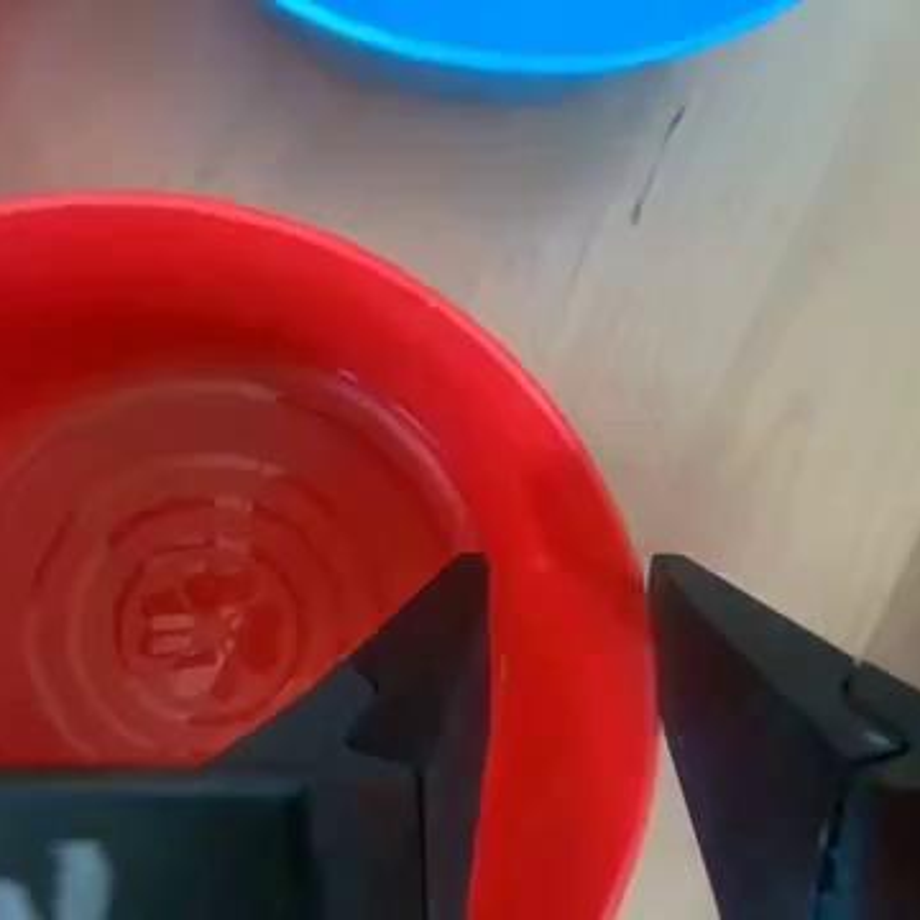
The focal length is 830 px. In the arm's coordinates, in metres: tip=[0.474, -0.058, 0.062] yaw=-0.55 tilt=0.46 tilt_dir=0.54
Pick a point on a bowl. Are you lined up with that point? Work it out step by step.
Bowl: pixel (90, 448)
Where the gripper would land: (490, 567)
Error right in the picture ≈ -0.066 m
Error up in the picture ≈ 0.019 m
Picture right, in the arm's axes = (cos(yaw), sin(yaw)) = (cos(-0.55), sin(-0.55)) = (0.853, -0.523)
Picture up, in the arm's axes = (-sin(yaw), cos(yaw)) = (0.523, 0.853)
Move = error right × picture right + error up × picture up = -0.066 × (0.853, -0.523) + 0.019 × (0.523, 0.853) = (-0.046, 0.051) m
New position = tip + move = (0.474, -0.058) + (-0.046, 0.051) = (0.428, -0.007) m
Length of the move = √((-0.046)² + 0.051²) = 0.069 m
Lined up (within 0.02 m)? 0.069 ≥ 0.02, so no
